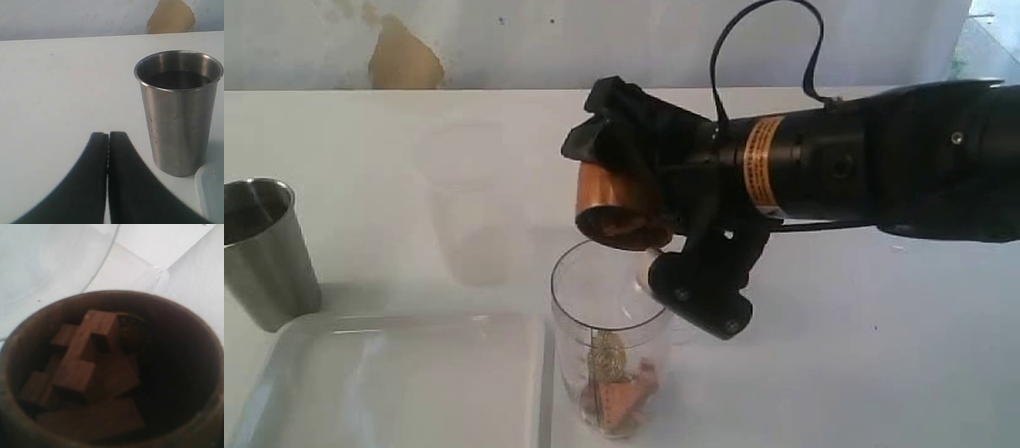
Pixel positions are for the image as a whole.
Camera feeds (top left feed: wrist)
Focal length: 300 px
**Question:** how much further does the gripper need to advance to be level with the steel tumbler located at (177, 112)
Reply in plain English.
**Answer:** Projected onto the approach axis, the distance from the fingertips to the steel tumbler located at (177, 112) comes to 15.8 centimetres.

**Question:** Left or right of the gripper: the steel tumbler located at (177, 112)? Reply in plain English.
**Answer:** The lateral correction needed for the steel tumbler located at (177, 112) is to the right.

